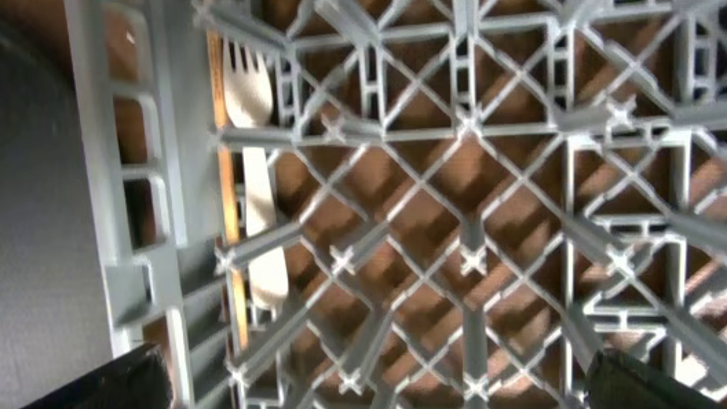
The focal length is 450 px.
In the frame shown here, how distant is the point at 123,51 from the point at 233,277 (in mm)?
137

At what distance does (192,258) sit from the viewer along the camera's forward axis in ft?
0.858

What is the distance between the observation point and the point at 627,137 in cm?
22.6

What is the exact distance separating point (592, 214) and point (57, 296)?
1.219 ft

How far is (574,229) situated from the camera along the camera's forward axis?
217mm

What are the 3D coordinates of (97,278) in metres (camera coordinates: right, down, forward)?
(-0.192, 0.054, 0.327)

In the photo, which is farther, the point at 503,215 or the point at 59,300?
the point at 59,300

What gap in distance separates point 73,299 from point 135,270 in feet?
0.524

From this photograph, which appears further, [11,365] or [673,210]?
[11,365]

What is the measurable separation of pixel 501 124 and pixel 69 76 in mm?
289

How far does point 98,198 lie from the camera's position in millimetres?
199

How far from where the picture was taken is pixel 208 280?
0.910ft

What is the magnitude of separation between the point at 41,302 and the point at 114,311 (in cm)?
18.7

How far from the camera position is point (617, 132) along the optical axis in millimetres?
228

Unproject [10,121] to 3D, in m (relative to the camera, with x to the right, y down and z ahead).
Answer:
(-0.252, -0.059, 0.326)

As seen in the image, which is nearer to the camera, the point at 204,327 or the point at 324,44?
the point at 324,44

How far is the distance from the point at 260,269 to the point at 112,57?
13.4 cm

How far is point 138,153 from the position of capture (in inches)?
9.21

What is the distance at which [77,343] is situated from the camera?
0.338m

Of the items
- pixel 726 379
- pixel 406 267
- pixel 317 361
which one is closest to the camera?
pixel 726 379

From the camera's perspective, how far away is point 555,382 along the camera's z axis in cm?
25.4

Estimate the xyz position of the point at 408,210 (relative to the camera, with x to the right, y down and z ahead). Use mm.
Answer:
(27, 3, 271)

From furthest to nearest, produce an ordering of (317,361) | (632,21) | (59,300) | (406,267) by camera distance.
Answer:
(59,300)
(317,361)
(406,267)
(632,21)
